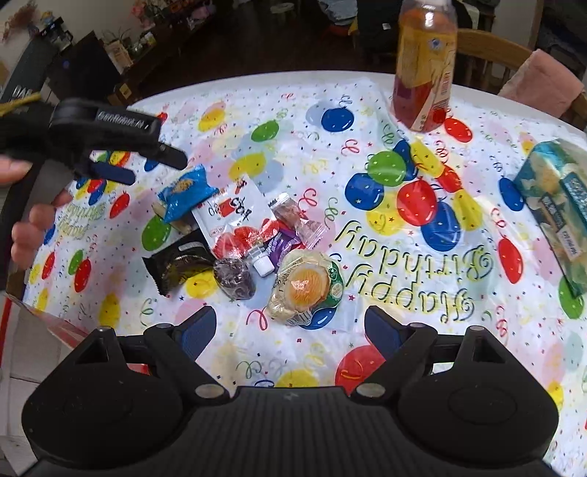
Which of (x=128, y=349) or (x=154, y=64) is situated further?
(x=154, y=64)

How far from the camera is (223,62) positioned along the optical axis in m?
1.927

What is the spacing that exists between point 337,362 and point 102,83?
2.486 m

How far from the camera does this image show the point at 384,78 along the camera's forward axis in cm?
35.4

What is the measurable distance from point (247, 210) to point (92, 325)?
9.83 inches

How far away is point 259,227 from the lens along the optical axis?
258 mm

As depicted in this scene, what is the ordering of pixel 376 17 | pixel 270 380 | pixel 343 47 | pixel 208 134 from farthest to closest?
1. pixel 343 47
2. pixel 376 17
3. pixel 208 134
4. pixel 270 380

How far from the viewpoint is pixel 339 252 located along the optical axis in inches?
9.90

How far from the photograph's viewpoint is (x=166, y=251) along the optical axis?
25.7 centimetres

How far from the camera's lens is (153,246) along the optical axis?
300 mm

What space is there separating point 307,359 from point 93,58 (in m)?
2.489

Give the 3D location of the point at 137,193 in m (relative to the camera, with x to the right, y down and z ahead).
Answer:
(-0.222, -0.075, 0.349)

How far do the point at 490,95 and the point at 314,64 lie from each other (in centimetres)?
166.1

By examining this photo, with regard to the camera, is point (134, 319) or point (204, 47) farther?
point (204, 47)

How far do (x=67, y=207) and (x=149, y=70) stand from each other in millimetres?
2478

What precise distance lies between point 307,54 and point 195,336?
2.190 meters

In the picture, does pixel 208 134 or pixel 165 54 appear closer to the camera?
pixel 208 134

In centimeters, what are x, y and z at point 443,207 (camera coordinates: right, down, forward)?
(15.3, -3.7, 24.3)

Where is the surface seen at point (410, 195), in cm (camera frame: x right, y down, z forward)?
(12.3, -5.0, 26.0)

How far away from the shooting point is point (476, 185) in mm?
249

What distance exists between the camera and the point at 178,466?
0.032 metres

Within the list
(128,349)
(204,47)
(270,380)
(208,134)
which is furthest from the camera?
(204,47)

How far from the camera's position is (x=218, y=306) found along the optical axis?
0.828 feet
